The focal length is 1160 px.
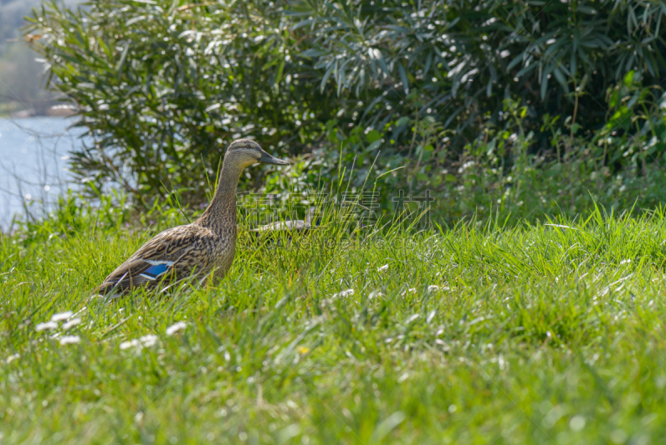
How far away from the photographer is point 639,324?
14.2 feet

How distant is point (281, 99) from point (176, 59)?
1.43 meters

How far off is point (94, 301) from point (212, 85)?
8636 mm

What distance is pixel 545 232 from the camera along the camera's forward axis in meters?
7.35

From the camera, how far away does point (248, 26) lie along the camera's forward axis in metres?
12.5

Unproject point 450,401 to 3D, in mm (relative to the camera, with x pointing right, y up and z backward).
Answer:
(356, -544, -3511)

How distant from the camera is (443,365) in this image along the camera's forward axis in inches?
158

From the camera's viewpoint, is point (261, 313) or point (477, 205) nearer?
point (261, 313)

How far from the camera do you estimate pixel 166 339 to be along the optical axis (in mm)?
4411

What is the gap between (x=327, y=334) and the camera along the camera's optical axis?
4426mm

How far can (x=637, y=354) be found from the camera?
12.6ft

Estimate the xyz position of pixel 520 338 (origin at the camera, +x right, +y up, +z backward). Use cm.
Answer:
(71, -44, -441)

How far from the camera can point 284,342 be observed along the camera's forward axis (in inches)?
167

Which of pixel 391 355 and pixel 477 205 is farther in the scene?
pixel 477 205

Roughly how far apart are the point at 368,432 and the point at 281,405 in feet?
1.99

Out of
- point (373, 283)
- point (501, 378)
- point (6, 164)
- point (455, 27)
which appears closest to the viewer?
point (501, 378)

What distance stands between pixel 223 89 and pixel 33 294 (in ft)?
25.8

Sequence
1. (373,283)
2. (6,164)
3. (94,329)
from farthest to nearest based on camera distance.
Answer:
(6,164) > (373,283) > (94,329)

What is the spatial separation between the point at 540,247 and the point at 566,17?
4.66 metres

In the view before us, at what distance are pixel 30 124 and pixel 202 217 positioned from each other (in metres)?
8.75

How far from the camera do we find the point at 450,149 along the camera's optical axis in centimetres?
1254

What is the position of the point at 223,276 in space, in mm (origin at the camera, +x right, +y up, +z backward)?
(-650, -321, -6891)

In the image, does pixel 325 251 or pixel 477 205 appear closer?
pixel 325 251
